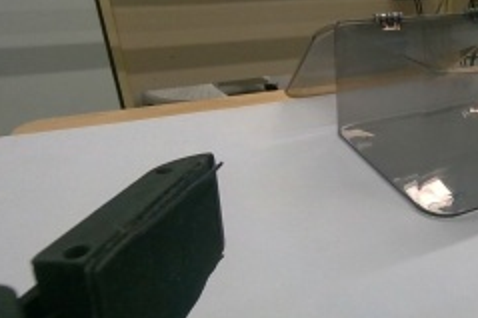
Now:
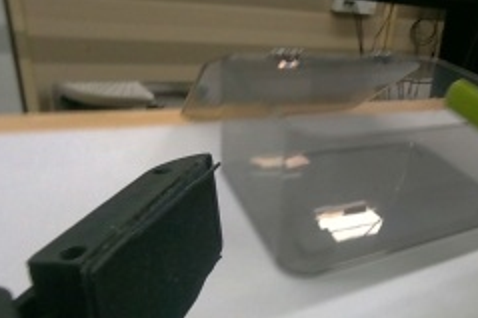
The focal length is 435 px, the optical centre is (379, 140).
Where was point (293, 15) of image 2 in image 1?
[352, 1]
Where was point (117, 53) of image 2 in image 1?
[196, 57]
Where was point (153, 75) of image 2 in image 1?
[229, 74]
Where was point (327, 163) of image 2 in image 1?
[465, 101]
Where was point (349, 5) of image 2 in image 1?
out of view
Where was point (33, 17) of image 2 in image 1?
[123, 31]
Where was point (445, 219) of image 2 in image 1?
out of view
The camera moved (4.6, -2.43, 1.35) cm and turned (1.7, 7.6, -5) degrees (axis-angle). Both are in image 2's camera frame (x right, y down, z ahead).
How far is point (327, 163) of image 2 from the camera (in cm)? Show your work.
In image 1: (465, 101)
Lens distortion: small
Without the rotation = (465, 101) rotated by (-1.7, -7.6, 5) degrees = (409, 120)
Disparity in x = 409 - 327 = 82 px
Pixels from centre = 409 - 379 = 30 px
Depth = (focal length * move right - pixels from centre * move ahead) / disparity = (435 * 4.6 - 30 * 1.35) / 82 = (2001 - 40.5) / 82 = 1960.5 / 82 = 23.9 cm
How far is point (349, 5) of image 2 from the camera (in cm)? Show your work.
In image 1: out of view, so can't triangulate
Estimated depth ~ 158.0 cm
